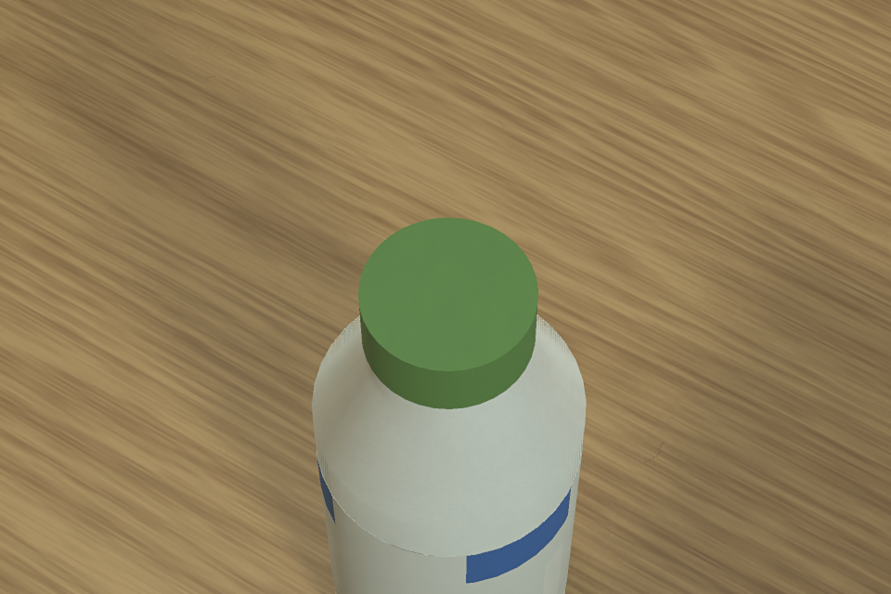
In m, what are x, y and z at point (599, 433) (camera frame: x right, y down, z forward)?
(0.035, 0.031, 0.457)

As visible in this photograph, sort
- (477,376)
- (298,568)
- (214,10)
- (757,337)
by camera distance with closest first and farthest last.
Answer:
(477,376) < (298,568) < (757,337) < (214,10)

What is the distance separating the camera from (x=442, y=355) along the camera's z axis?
32.4 centimetres

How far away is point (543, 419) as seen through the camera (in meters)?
0.35

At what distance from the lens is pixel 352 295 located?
0.48 meters

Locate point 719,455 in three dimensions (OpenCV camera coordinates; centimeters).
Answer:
(6.3, 3.6, 45.4)

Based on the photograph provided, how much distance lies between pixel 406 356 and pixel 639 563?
0.14 metres

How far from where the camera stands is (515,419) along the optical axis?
13.47 inches

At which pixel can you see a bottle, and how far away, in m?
(449, 423), 0.338 m

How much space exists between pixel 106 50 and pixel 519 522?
216 mm

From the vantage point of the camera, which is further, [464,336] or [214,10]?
[214,10]

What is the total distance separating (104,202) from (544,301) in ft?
0.37

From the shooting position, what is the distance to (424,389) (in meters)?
0.33

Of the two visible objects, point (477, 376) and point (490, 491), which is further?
point (490, 491)

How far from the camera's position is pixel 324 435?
1.170 feet

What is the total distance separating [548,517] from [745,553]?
0.301 ft

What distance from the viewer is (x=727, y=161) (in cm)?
49.7

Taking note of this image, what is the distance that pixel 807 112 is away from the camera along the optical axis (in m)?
0.51
